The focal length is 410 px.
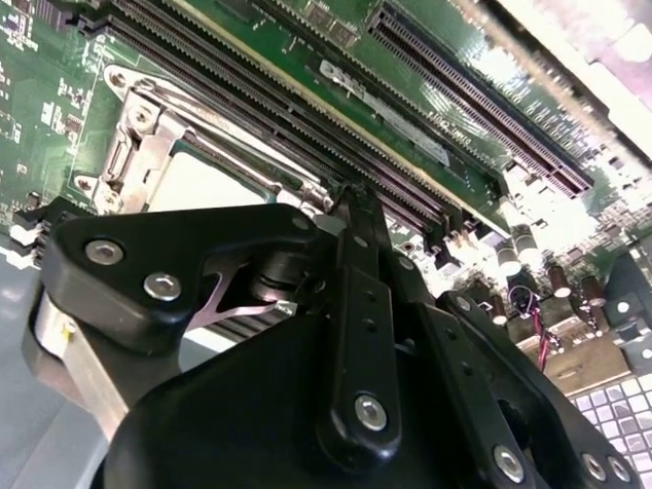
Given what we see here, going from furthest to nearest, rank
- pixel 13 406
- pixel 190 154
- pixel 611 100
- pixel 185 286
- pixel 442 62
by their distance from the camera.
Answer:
1. pixel 13 406
2. pixel 190 154
3. pixel 442 62
4. pixel 185 286
5. pixel 611 100

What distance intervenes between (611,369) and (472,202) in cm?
10.2

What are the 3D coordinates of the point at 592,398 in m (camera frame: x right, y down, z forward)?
(0.107, 0.062, 0.163)

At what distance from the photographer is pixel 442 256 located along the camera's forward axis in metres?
0.154

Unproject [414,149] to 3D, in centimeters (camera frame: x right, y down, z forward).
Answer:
(2.5, -2.7, 11.7)

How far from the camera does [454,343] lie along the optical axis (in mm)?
90

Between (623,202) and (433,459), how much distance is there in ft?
0.424

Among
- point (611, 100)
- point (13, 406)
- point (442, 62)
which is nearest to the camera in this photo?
point (611, 100)

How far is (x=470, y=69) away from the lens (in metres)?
0.121

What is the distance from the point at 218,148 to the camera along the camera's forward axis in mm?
147

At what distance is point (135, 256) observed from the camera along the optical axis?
79mm

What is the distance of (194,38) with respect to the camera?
0.398ft

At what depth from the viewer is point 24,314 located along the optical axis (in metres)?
0.190

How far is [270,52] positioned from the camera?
99 mm

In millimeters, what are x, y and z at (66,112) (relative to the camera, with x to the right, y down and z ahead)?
(-97, -50, 150)

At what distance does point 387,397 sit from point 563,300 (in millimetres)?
140

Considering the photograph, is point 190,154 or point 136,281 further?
point 190,154

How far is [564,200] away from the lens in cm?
14.9

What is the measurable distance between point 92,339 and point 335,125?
99 millimetres

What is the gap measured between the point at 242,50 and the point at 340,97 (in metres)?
0.028

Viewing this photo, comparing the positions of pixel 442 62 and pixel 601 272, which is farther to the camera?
pixel 601 272

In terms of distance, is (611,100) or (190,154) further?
(190,154)
